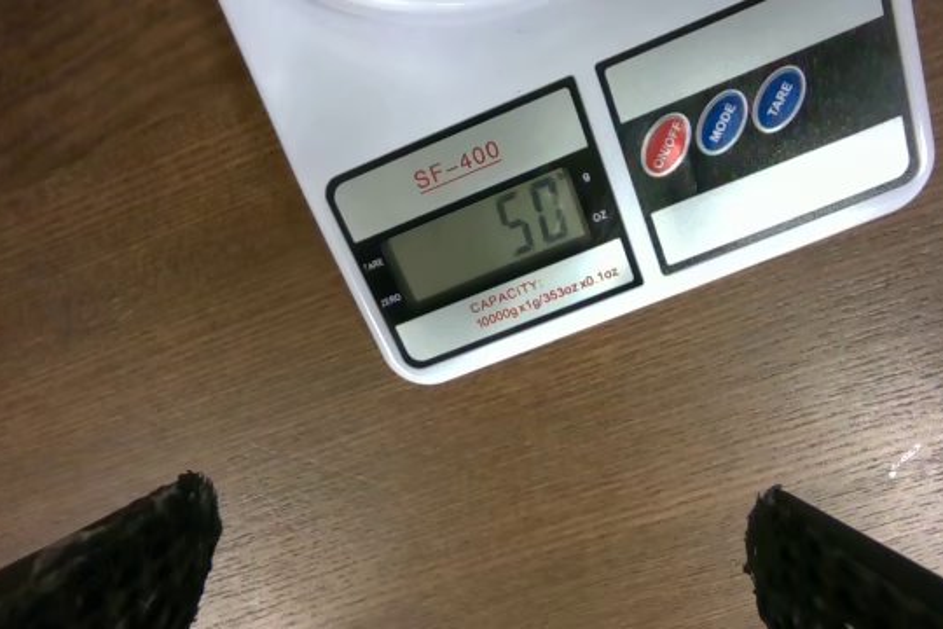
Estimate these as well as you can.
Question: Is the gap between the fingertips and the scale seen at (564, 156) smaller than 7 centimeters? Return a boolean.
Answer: False

